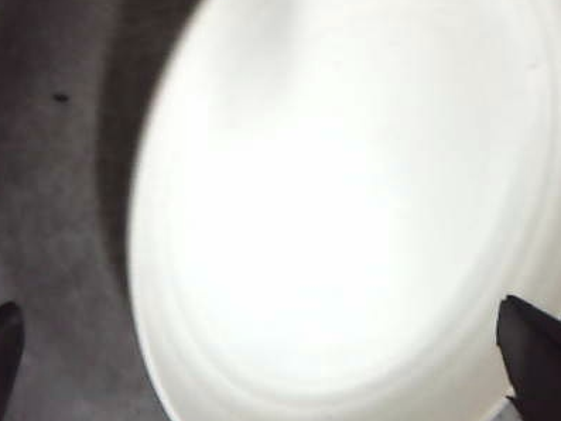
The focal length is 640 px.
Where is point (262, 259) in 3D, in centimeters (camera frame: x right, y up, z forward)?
(-0.6, -1.6, 20.8)

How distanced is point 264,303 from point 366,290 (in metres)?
0.044

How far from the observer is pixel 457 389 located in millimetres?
256

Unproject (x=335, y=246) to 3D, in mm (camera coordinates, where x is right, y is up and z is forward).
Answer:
(19, -12, 224)

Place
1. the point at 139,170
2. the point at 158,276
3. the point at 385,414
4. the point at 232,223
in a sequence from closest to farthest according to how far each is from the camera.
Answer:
1. the point at 139,170
2. the point at 158,276
3. the point at 232,223
4. the point at 385,414

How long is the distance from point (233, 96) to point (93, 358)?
8.4 cm

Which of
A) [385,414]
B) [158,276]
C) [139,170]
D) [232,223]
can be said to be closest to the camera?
[139,170]

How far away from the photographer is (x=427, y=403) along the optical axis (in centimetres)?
25.2

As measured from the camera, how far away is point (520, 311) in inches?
4.56

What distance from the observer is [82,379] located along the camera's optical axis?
0.185 metres

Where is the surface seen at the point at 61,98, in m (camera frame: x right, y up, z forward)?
(-0.055, 0.028, 0.159)

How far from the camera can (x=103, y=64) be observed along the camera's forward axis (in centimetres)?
16.3

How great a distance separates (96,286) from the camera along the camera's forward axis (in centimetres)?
17.9

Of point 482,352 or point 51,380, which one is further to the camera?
point 482,352

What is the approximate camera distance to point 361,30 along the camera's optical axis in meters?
0.205

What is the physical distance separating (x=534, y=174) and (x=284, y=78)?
0.428 ft

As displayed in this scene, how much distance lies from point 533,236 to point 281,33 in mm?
152

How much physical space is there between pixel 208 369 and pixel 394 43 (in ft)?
0.398

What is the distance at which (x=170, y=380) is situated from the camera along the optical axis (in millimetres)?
169

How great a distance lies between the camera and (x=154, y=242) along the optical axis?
16.3 cm

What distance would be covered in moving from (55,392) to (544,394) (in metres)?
0.129

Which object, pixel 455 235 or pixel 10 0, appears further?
pixel 455 235

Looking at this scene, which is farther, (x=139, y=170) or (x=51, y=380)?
(x=51, y=380)
